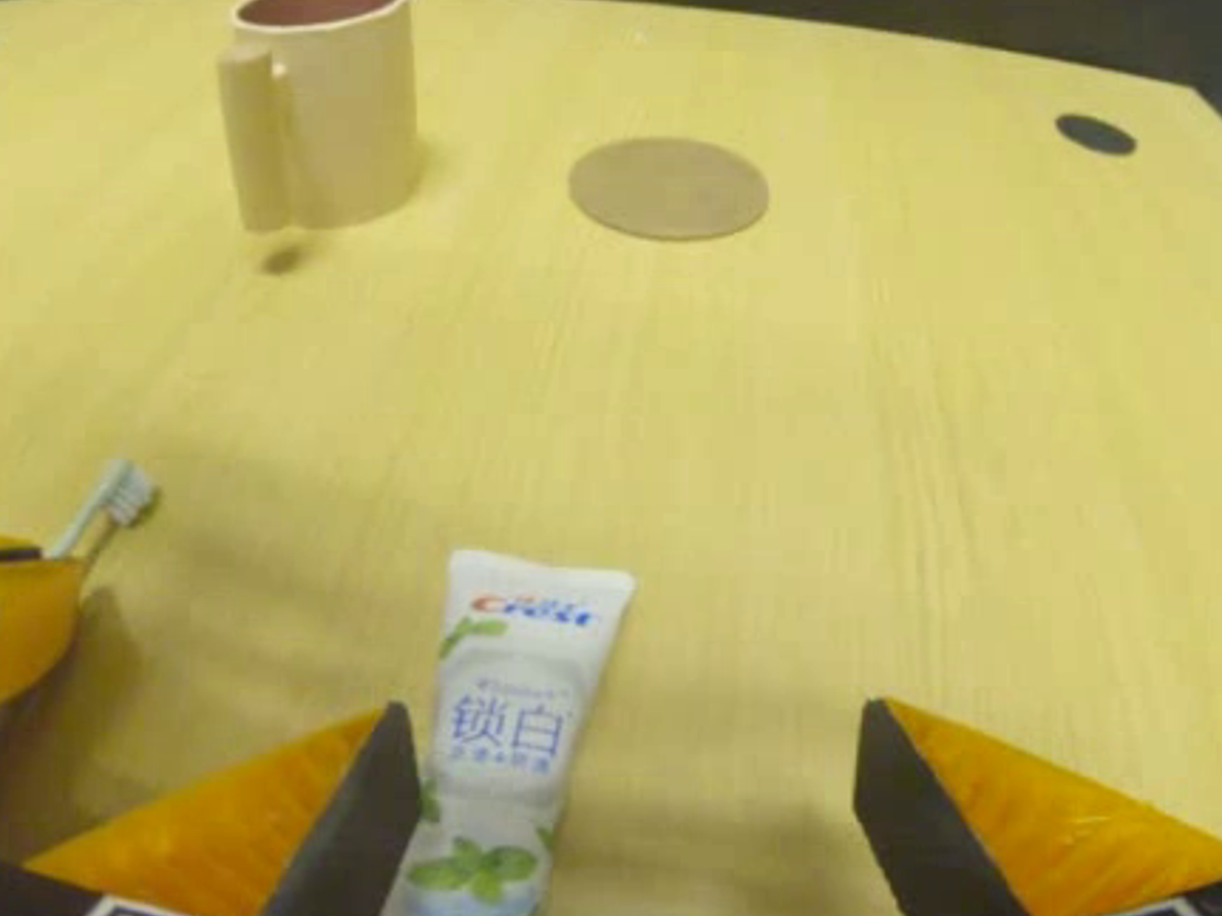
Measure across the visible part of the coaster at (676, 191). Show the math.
Physical size ≈ 8.9 cm
Edges: (571, 190), (766, 190)
Size in pixels = 766 - 571 = 195 px
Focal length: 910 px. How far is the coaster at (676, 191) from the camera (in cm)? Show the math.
Distance = focal length × physical size / size in pixels = 910 × 8.9 / 195 = 41.5 cm
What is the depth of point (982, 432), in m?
0.29
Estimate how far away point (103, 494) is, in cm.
23.3
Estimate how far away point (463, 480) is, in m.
0.26
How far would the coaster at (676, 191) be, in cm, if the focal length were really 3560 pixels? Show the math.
Distance = focal length × physical size / size in pixels = 3560 × 8.9 / 195 = 162.5 cm
